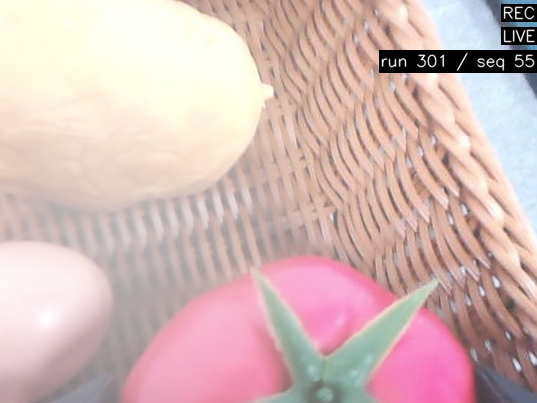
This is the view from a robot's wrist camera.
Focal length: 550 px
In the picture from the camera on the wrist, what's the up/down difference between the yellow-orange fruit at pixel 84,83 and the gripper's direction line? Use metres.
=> 0.062 metres up in the tool frame.
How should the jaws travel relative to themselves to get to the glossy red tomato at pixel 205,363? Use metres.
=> Travel 0.019 metres left, 0.014 metres up and 0.014 metres back.
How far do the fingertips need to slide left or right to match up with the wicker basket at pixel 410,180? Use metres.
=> From here, 0.032 metres right.
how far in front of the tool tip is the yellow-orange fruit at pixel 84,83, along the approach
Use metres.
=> Looks like 0.039 metres.
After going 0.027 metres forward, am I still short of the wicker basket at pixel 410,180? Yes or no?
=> Yes
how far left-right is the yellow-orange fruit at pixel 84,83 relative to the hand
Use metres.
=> 0.054 metres left to line up with the yellow-orange fruit at pixel 84,83.
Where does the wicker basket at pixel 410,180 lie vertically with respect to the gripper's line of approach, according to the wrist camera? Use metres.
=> That's 0.035 metres up, gripper frame.
